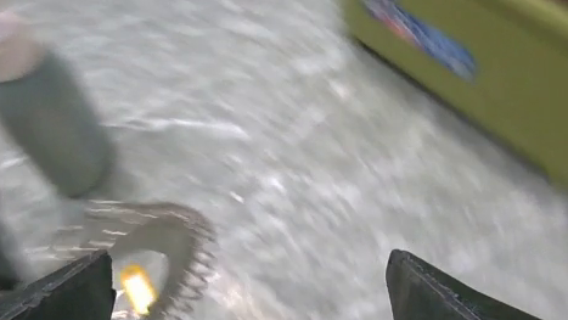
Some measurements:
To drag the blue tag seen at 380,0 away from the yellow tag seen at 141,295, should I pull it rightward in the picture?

yes

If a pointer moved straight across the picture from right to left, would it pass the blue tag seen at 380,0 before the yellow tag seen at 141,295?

yes

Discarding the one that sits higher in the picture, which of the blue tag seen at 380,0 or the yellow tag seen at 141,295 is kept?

the yellow tag

